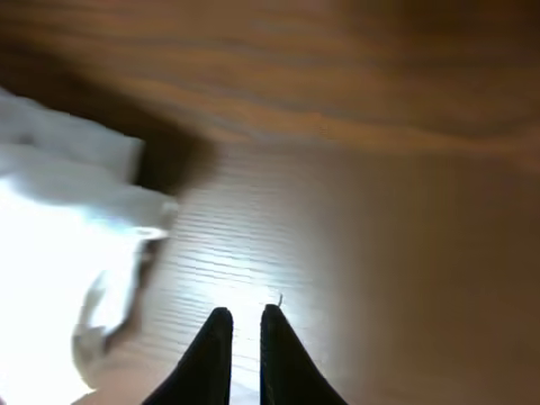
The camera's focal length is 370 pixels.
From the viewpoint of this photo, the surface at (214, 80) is 0.215 metres away.
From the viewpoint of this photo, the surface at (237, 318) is 0.252 metres away.
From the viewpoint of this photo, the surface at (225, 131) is 0.222 metres away.
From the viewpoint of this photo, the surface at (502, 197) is 0.212 metres away.
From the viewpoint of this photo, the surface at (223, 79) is 0.215 metres away.
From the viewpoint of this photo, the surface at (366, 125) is 0.211 metres away.
